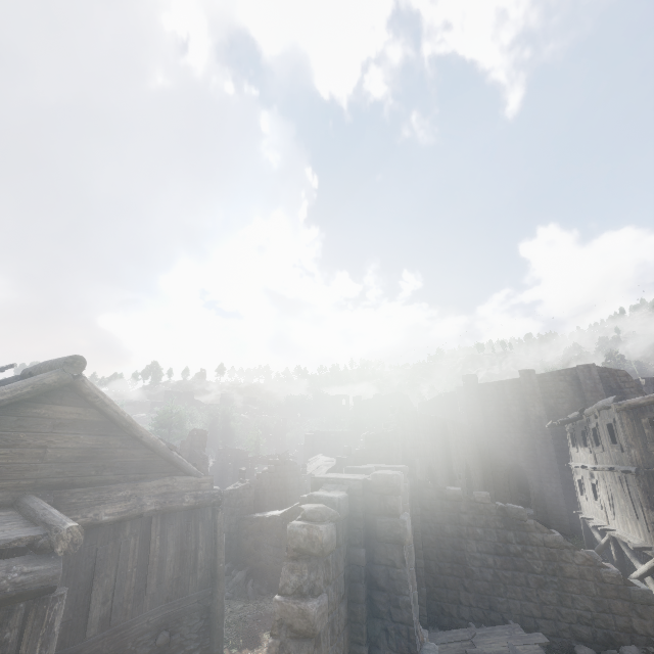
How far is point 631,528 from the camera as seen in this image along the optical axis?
14219mm

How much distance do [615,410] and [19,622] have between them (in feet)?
66.0

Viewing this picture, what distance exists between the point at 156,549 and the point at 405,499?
7.66 m

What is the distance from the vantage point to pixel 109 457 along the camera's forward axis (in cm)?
799

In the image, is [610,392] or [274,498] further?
[610,392]

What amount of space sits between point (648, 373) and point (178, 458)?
346 ft

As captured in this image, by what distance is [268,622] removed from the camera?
1358cm

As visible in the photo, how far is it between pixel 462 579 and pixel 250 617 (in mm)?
9102

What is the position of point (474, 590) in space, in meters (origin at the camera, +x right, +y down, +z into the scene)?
(6.07, 10.83, 13.45)

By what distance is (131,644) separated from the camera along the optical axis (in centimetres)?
739

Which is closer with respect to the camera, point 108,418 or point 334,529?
point 334,529

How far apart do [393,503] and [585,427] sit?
1708 centimetres

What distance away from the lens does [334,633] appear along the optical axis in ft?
19.5

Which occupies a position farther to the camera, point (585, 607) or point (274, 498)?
point (274, 498)

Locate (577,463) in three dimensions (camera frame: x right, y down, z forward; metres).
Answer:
(15.34, 8.34, 20.00)

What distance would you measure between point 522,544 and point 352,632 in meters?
10.4

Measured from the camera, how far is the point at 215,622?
8.95 m

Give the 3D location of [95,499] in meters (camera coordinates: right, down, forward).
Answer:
(-5.35, 3.98, 7.55)

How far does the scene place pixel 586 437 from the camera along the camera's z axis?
19.1 metres

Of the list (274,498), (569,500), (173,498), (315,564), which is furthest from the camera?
(569,500)

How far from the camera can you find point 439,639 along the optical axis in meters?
11.0

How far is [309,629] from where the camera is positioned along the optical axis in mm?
5098

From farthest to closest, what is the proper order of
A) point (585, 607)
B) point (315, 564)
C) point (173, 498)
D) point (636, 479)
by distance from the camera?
point (636, 479) > point (585, 607) > point (173, 498) > point (315, 564)
